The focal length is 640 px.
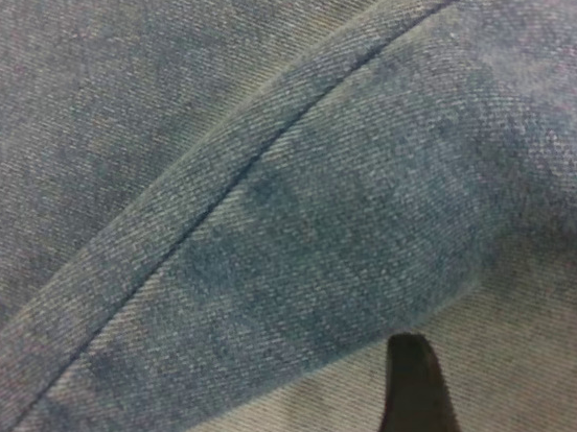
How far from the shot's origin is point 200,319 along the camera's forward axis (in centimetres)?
11.9

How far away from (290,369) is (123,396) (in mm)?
31

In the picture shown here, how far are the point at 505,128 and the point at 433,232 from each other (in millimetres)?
23

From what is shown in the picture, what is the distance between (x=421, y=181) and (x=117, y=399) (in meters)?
0.07

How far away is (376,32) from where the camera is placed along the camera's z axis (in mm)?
120

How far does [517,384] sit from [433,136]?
5.2 centimetres

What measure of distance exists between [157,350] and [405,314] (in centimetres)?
4.7

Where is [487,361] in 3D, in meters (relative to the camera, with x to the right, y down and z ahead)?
(0.040, 0.029, 0.127)

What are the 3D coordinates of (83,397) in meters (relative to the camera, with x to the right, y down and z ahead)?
(-0.037, 0.033, 0.117)

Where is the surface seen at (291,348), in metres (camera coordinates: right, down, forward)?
(0.000, 0.025, 0.122)

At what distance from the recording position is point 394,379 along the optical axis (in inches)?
4.17

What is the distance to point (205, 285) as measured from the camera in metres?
0.12

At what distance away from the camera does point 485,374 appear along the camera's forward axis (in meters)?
0.13

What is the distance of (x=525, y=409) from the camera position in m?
0.12

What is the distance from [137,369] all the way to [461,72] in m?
0.08

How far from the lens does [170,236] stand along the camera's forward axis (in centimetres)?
11.8

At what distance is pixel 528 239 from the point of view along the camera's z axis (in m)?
0.12

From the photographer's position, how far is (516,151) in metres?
0.12
